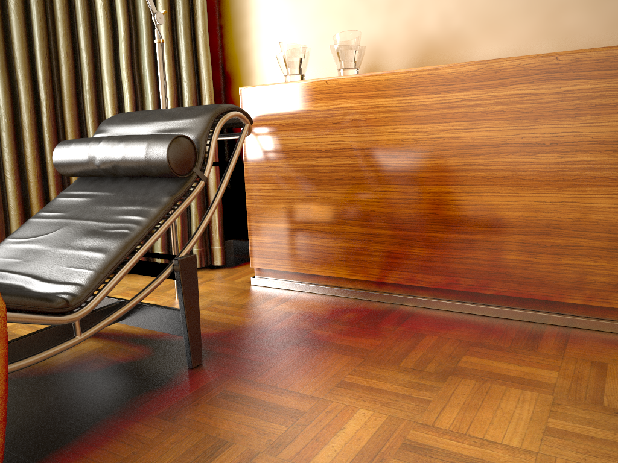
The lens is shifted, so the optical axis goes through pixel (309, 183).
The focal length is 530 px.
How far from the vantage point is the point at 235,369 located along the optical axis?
5.16 feet

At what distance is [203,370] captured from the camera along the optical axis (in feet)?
5.19

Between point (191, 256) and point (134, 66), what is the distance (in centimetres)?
148

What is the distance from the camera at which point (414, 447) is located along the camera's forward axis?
115cm

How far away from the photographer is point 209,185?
274 cm

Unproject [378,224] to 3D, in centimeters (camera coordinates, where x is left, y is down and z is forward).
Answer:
(-27, 16, 207)

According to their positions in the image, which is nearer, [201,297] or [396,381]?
[396,381]

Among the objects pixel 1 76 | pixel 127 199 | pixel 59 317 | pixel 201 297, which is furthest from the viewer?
pixel 1 76

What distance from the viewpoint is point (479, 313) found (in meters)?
1.91

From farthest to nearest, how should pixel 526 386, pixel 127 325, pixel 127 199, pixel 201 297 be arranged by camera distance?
1. pixel 201 297
2. pixel 127 325
3. pixel 127 199
4. pixel 526 386

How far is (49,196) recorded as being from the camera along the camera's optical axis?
8.76 ft

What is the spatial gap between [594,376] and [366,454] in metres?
0.70

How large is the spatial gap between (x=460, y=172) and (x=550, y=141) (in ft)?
1.00

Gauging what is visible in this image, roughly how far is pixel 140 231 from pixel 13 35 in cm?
160

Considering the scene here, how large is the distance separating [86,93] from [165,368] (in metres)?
1.58

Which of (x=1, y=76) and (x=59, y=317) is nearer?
(x=59, y=317)

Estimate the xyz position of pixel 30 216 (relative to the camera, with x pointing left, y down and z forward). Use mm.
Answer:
(1373, 164, 2627)

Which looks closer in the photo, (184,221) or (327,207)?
(327,207)

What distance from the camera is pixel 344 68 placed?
7.22 ft

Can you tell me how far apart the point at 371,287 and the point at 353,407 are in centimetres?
84

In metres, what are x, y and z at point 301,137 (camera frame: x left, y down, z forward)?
(0.03, -0.19, 2.21)

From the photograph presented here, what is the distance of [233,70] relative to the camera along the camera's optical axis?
114 inches

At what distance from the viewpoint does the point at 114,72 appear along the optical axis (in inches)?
104
